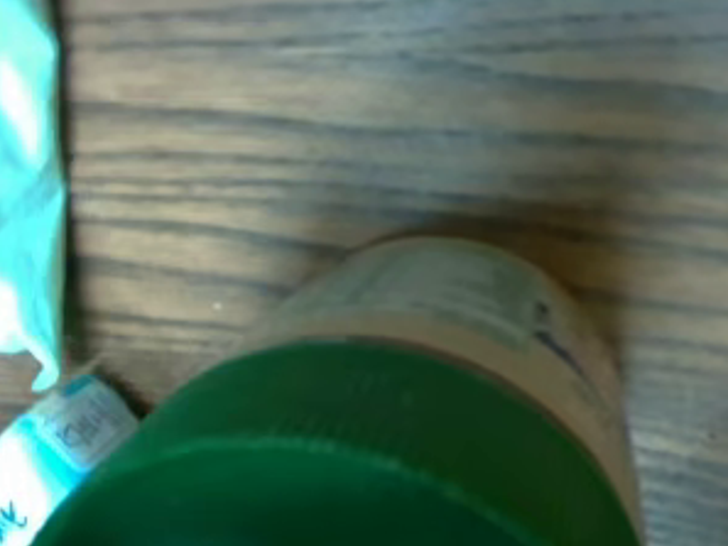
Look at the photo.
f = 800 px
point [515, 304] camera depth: 0.111 m
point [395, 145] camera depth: 0.142 m
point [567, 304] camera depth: 0.131 m
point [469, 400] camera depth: 0.078 m
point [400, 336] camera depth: 0.089 m
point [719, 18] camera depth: 0.124 m
